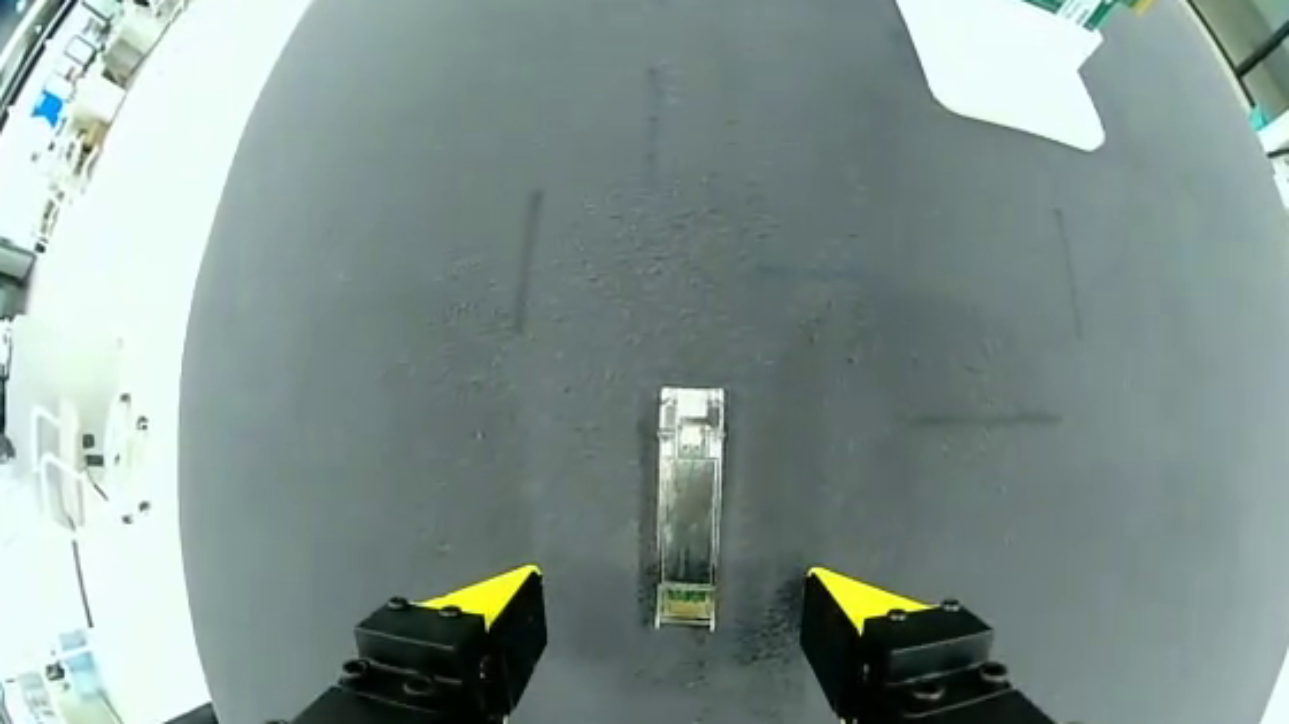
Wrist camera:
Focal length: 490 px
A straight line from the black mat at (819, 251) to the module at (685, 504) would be 0.07 m long.
